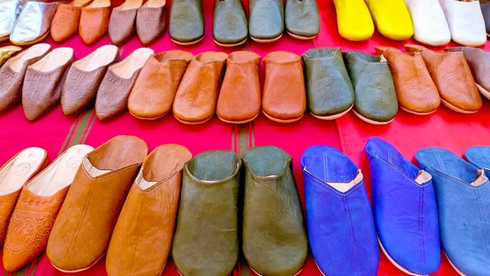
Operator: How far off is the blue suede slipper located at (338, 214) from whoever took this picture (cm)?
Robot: ~50.5 cm.
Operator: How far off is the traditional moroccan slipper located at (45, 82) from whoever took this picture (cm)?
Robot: ~70.0 cm.
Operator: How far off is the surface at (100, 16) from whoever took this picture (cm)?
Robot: ~84.9 cm.
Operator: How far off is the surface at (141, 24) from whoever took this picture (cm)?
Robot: ~83.1 cm.
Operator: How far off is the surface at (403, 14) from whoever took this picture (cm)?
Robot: ~81.1 cm.
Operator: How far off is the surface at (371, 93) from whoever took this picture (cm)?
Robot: ~64.3 cm.
